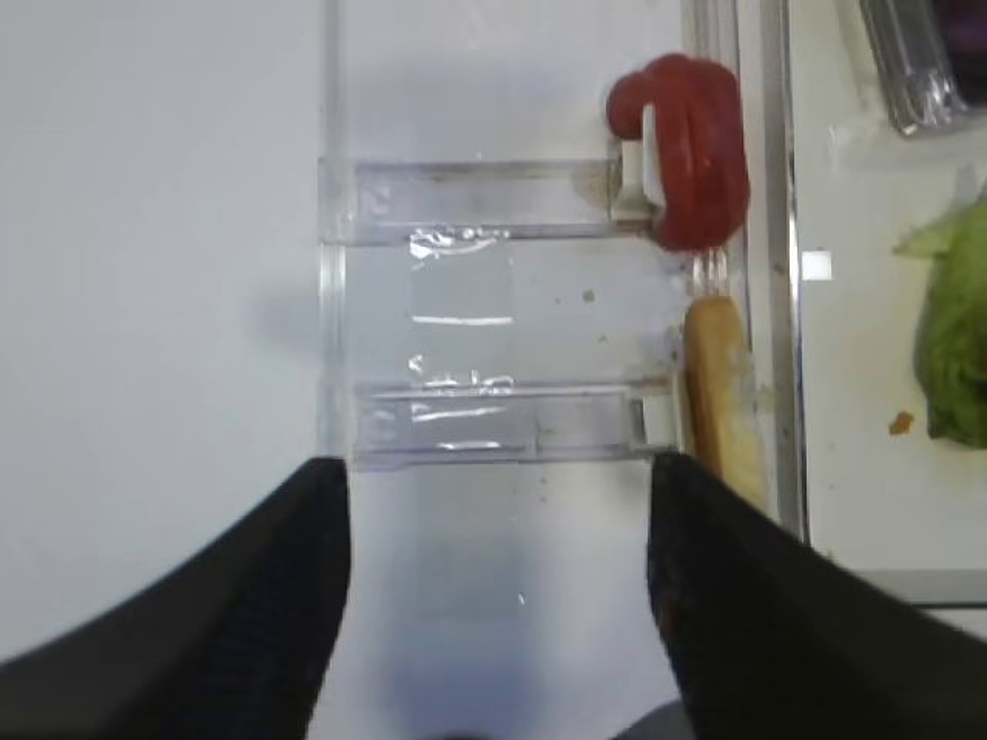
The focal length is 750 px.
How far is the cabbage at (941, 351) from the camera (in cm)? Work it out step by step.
Real span ≈ 9.3 cm
Edges: (941, 221), (941, 437)
Span in pixels = 437 - 221 = 216 px
Distance = focal length × real span / span in pixels = 750 × 9.3 / 216 = 32.3 cm
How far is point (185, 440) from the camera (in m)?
0.331
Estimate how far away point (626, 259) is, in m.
0.336
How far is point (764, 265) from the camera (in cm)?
33.4
